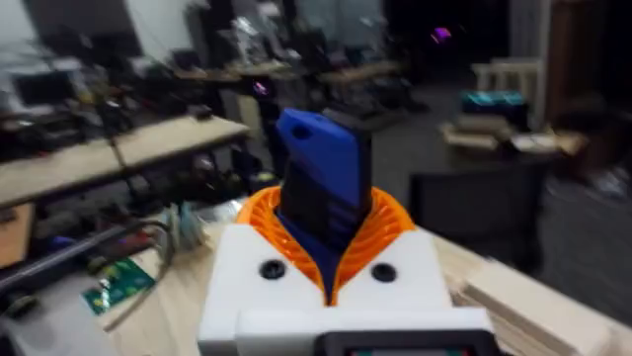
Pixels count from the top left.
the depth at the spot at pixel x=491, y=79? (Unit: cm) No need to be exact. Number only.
350
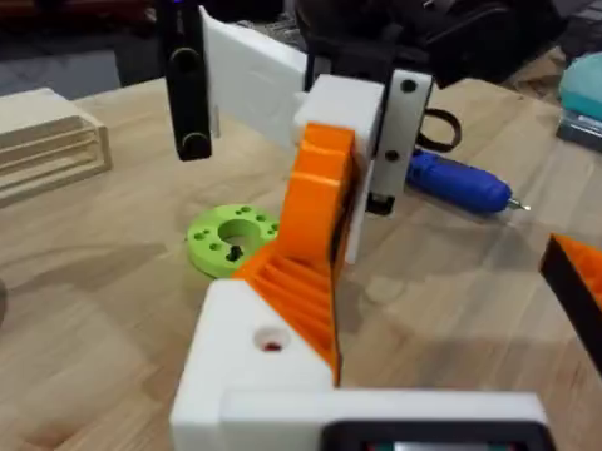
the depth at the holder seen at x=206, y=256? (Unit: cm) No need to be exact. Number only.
38
